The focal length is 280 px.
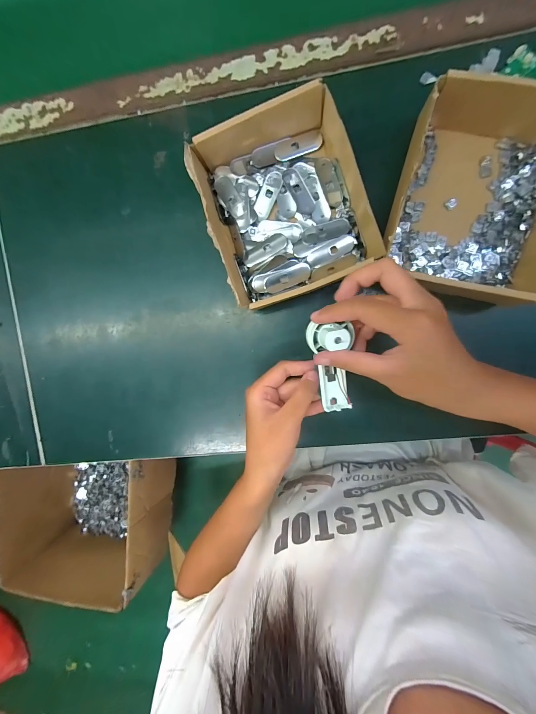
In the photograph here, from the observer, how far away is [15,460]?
1.195 ft

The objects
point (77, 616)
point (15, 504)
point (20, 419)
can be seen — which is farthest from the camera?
point (77, 616)

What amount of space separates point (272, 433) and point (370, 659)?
0.512ft

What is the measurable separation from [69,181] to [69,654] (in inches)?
78.89

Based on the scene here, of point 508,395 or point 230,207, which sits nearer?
point 508,395

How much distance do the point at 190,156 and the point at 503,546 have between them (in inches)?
16.26

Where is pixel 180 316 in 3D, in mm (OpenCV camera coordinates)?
(-104, -49, 332)

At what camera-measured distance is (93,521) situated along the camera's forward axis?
1.085 meters

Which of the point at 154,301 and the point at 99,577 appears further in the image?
the point at 99,577

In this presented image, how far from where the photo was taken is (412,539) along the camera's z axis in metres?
0.224

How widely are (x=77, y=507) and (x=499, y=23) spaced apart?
157.8cm

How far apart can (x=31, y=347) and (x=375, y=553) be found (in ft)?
1.455

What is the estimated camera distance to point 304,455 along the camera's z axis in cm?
41.5

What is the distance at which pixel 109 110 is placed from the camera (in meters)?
0.312

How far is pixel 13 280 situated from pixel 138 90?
0.883ft

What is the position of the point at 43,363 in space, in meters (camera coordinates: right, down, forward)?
(-0.285, 0.008, 0.352)

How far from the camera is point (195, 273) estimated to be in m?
0.329

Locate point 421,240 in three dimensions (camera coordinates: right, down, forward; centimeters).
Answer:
(16.0, -12.2, 28.9)

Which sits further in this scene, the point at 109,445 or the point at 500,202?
the point at 109,445

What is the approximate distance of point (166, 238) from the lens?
327 mm

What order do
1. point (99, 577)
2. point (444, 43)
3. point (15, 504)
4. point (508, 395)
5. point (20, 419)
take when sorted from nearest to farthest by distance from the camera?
point (508, 395), point (444, 43), point (20, 419), point (15, 504), point (99, 577)

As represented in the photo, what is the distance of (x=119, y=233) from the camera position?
1.089 feet

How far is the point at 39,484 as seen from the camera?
96.2 cm
